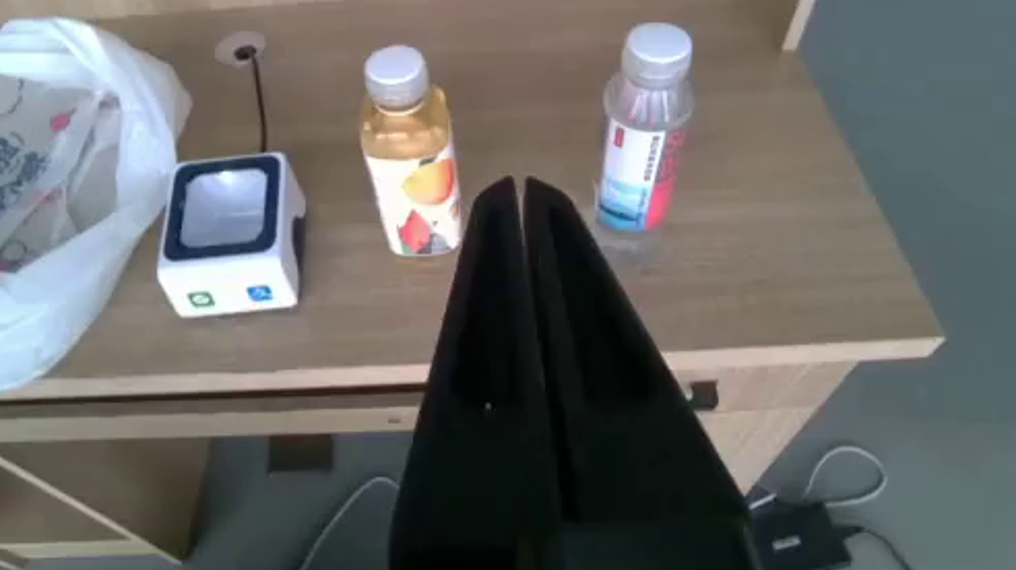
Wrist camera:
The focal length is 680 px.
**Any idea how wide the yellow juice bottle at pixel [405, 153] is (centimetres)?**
6.0 centimetres

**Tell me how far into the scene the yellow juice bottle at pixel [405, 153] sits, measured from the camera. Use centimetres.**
44.4 centimetres

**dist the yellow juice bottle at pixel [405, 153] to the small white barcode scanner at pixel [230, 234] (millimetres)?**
158 millimetres

